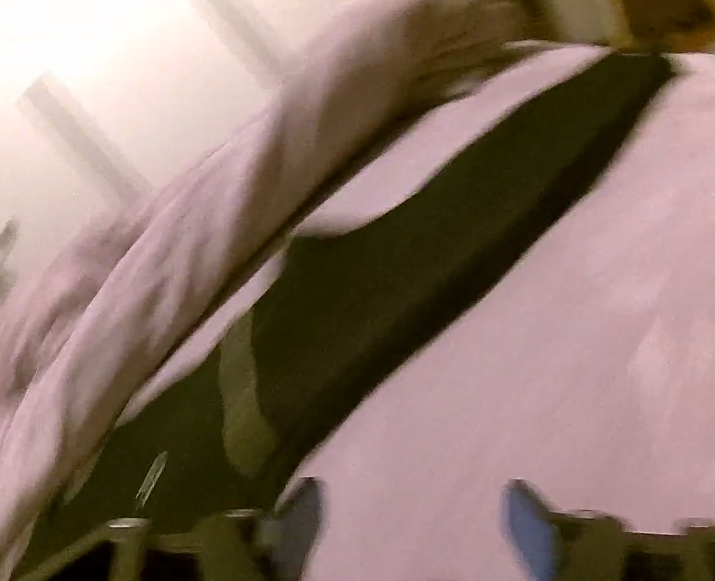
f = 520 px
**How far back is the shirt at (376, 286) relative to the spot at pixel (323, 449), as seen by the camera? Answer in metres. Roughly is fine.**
The gap is 0.07 meters.

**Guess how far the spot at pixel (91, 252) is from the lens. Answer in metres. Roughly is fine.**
Roughly 0.99 meters from the viewpoint.

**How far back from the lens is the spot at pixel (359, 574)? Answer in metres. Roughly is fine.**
Somewhere near 0.21 meters.

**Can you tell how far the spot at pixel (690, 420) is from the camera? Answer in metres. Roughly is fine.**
0.16 meters, roughly.

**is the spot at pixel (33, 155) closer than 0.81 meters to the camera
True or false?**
false

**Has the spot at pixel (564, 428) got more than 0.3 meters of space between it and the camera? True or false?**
false

